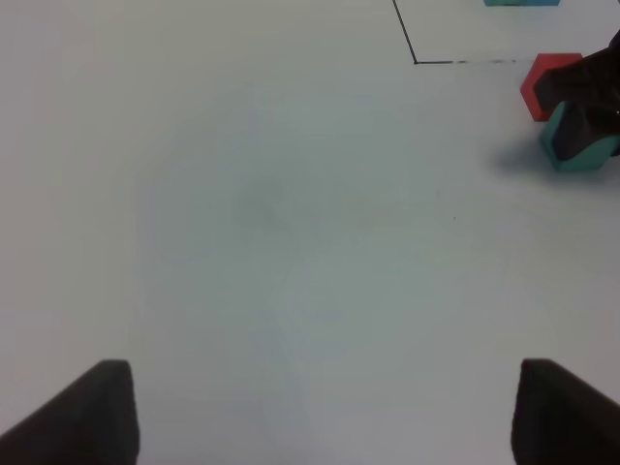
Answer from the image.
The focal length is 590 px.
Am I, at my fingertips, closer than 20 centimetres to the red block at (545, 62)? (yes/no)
no
